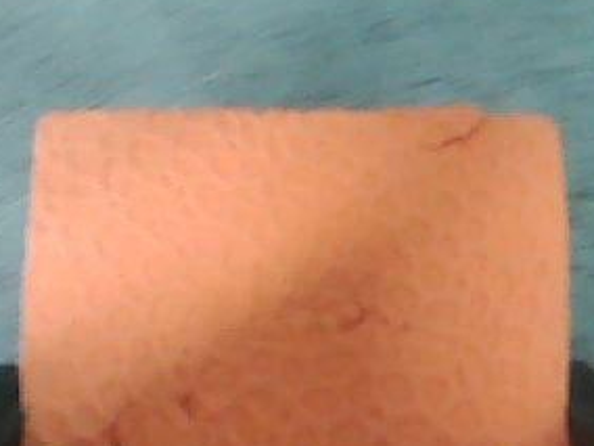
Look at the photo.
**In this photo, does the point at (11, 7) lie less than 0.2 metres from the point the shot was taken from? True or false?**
False

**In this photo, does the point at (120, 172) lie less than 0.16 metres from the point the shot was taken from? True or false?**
True

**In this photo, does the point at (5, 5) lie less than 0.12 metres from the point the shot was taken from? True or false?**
False

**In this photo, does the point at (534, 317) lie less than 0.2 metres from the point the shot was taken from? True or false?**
True

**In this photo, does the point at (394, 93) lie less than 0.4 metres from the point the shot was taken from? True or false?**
True

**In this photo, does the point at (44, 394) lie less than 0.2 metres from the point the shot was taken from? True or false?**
True

